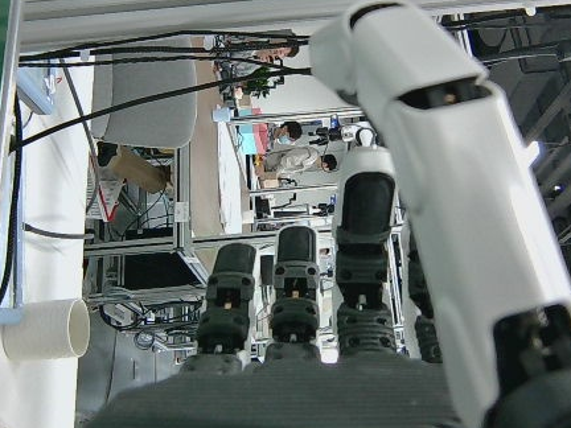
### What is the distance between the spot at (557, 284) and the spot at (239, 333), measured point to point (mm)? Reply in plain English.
Just about 161 mm.

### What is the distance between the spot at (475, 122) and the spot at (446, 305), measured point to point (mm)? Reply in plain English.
Just about 34 mm.

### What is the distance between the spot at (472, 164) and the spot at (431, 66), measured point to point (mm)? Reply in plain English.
Just about 23 mm.

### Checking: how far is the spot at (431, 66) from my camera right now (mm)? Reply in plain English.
It's roughly 119 mm from the lens.

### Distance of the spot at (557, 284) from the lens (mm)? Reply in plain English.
Depth: 99 mm.

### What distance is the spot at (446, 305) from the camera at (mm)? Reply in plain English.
Maybe 105 mm.

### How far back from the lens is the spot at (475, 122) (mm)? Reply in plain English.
Maybe 112 mm.

